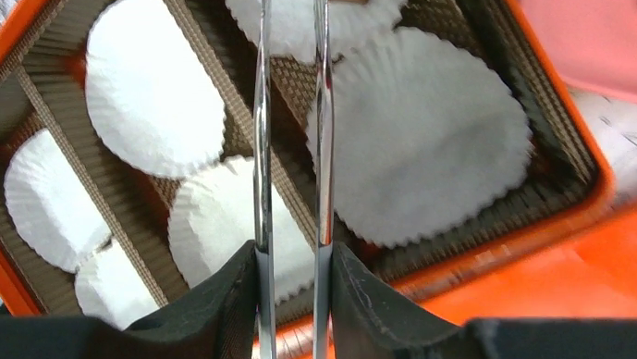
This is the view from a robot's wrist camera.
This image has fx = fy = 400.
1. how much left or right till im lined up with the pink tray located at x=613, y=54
right: 126mm
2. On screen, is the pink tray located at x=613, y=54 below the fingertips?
no
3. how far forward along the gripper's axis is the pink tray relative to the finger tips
about 63mm
